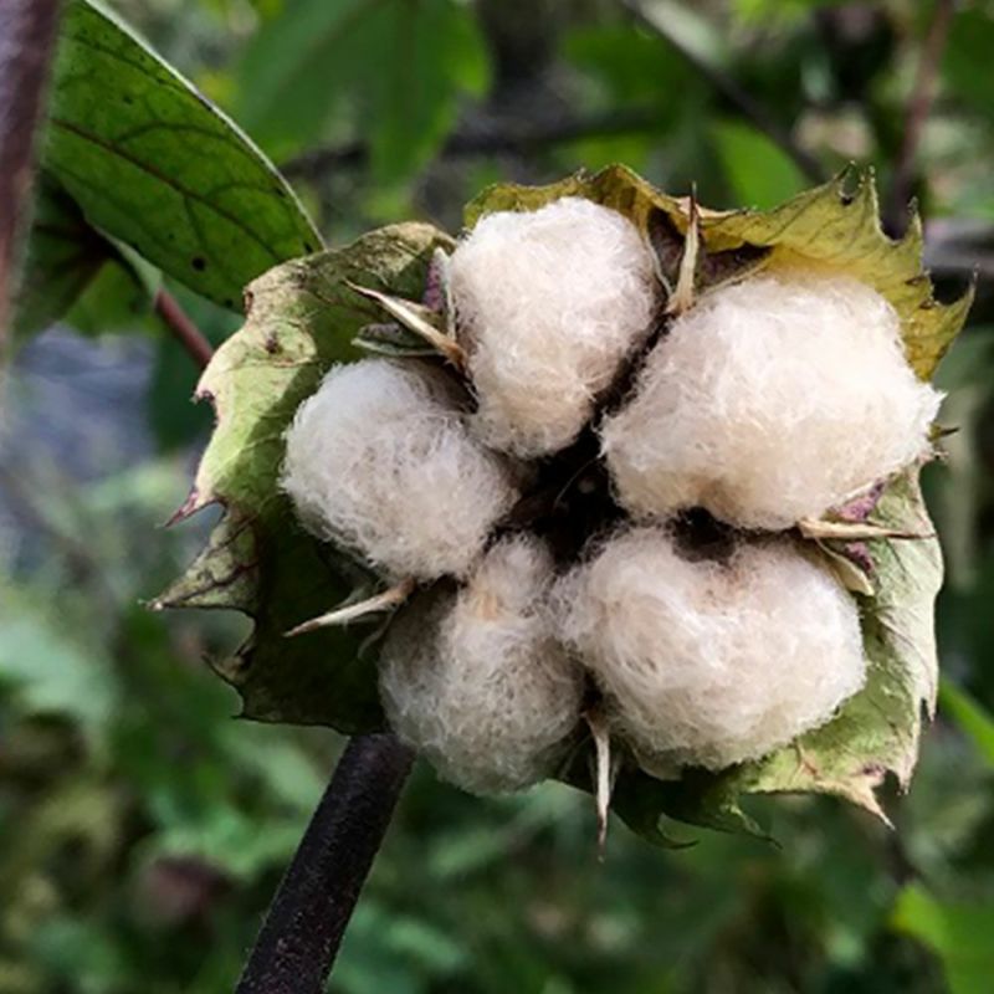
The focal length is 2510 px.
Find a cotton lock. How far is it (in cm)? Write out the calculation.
Pixel: (769, 404)
Opposite edges: (608, 464), (903, 357)
Size in pixels = sqrt((903 - 608)^2 + (464 - 357)^2) = 314 px
Physical size: about 3.2 cm
Distance from the camera = focal length * physical size / size in pixels = 2510 * 3.2 / 314 = 25.6 cm
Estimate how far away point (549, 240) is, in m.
0.261
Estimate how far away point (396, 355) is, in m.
0.265
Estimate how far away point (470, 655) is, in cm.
25.8
